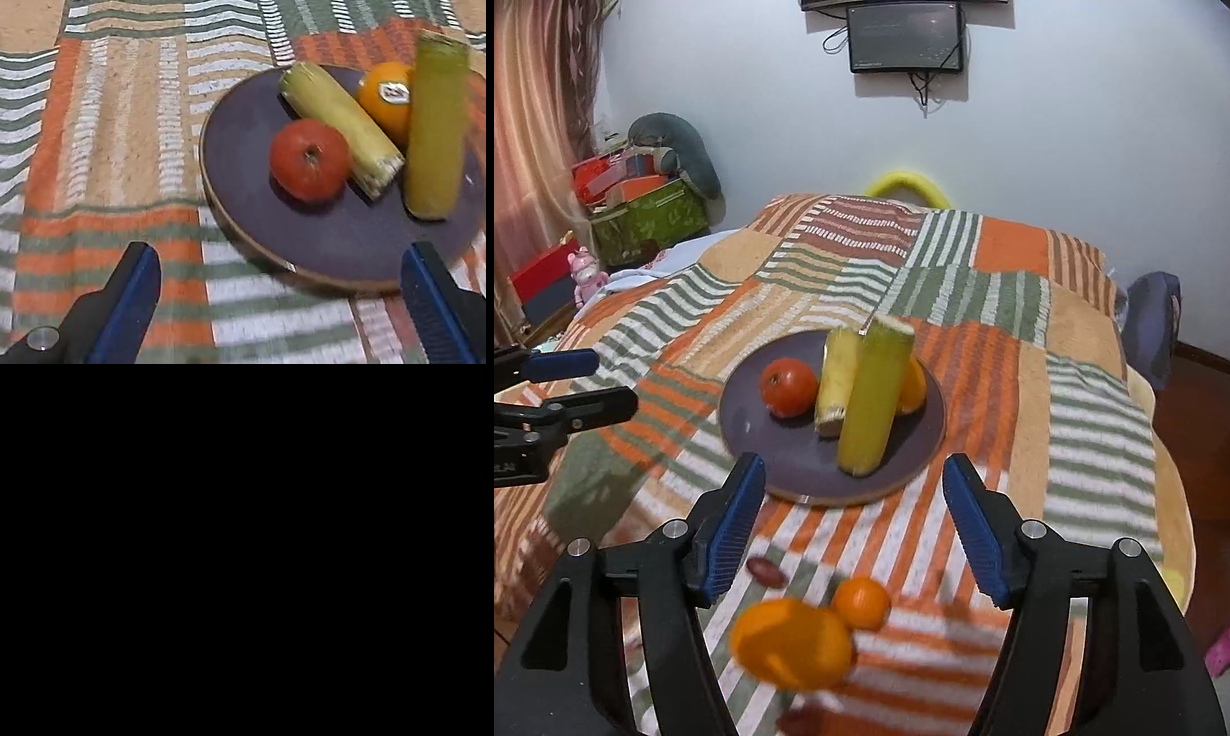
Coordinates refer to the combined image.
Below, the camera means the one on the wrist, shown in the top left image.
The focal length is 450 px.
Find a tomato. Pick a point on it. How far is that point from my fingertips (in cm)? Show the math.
Where the fingertips would meet: at (282, 251), depth: about 13.1 cm
Tomato: at (308, 159), depth: about 25.0 cm
Ahead = object depth - fingertip depth = 25.0 - 13.1 = 11.9 cm
Right of the fingertips: about 1.4 cm
Down from the fingertips: about -2.1 cm
Total distance = sqrt(ahead^2 + right^2 + down^2) = sqrt(11.9^2 + 1.4^2 + (-2.1)^2) = 12.2 cm
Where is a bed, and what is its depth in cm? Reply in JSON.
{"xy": [135, 72], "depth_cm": 36.0}
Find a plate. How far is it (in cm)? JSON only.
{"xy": [238, 218], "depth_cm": 24.3}
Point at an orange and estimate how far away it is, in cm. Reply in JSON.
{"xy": [388, 106], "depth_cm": 28.4}
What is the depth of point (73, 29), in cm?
38.4
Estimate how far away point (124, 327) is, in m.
0.084
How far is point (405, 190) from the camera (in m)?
0.275
